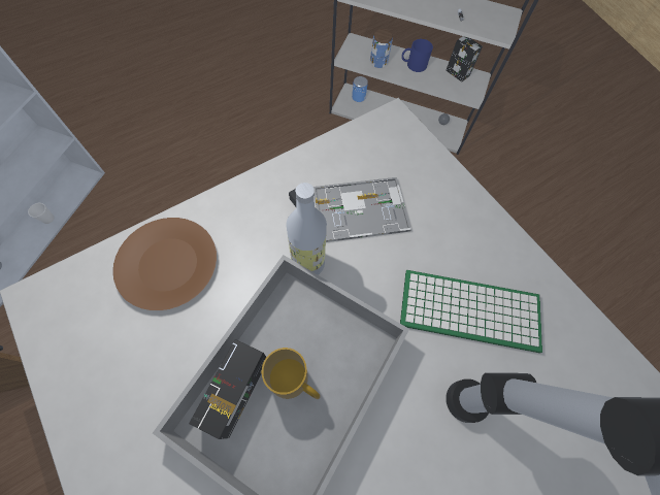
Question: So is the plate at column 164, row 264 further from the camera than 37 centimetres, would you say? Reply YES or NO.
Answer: YES

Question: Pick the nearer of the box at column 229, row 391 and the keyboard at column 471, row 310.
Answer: the box

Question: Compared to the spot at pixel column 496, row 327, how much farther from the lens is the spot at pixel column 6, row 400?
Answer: about 59 centimetres

